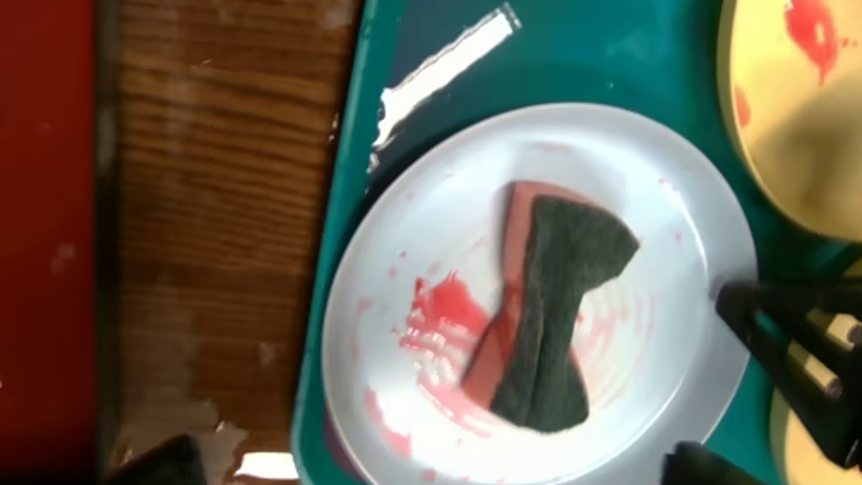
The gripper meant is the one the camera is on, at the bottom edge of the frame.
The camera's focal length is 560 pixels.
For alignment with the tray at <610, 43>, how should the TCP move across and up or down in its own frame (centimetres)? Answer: Go 7 cm to the right and 6 cm up.
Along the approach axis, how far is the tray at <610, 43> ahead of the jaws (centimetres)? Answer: 17 cm forward.
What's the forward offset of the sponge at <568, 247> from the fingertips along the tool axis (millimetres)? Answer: About 128 mm, forward only.
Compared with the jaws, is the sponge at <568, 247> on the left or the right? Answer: Right, judging by the image.
